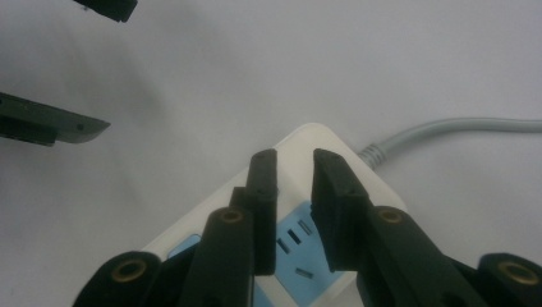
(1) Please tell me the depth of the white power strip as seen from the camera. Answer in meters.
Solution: 0.143 m.
